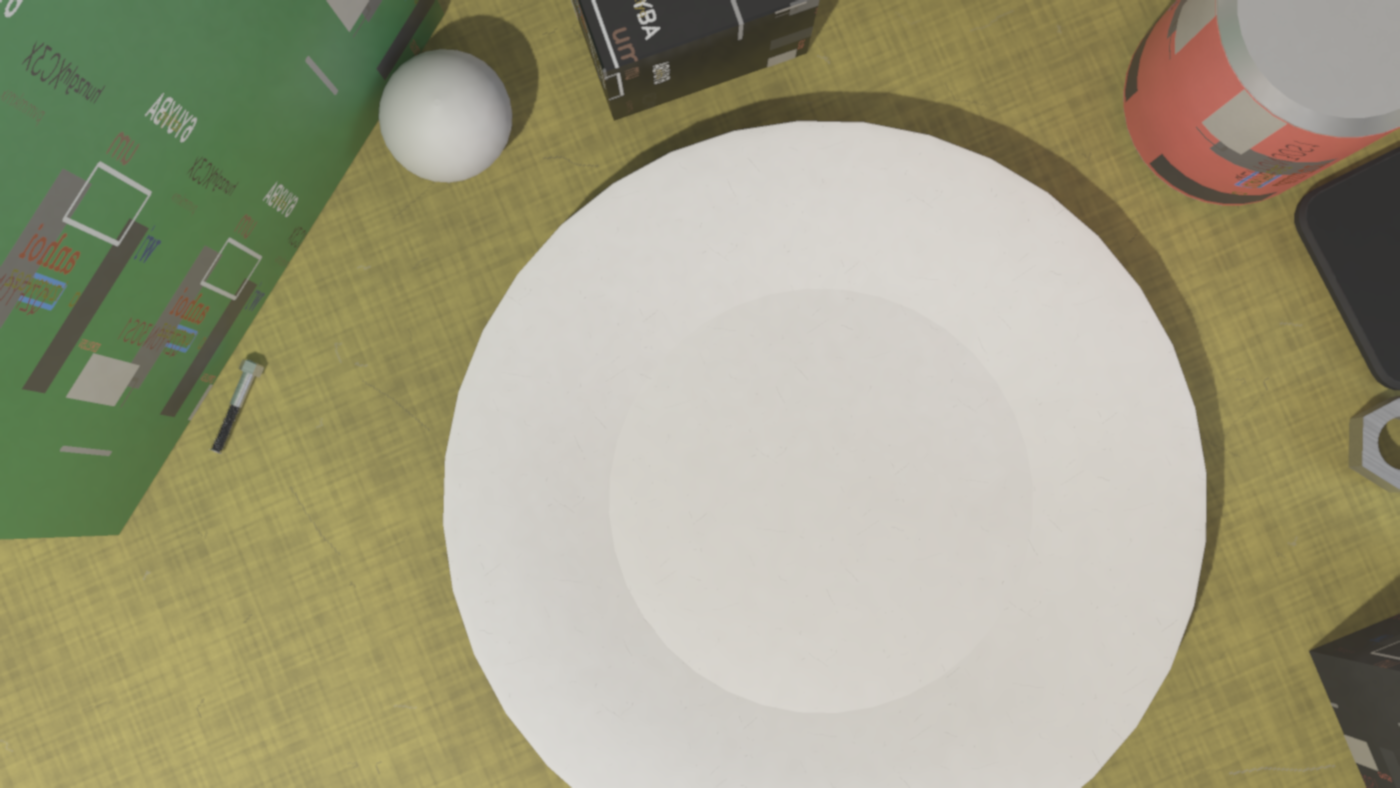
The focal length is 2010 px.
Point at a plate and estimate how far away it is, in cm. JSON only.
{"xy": [824, 477], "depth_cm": 61.8}
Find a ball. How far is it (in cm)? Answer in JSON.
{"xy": [445, 115], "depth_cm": 58.9}
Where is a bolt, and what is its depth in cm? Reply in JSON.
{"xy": [237, 401], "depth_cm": 61.8}
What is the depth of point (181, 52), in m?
0.440
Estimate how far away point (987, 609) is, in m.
0.615
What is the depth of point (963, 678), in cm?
61.3
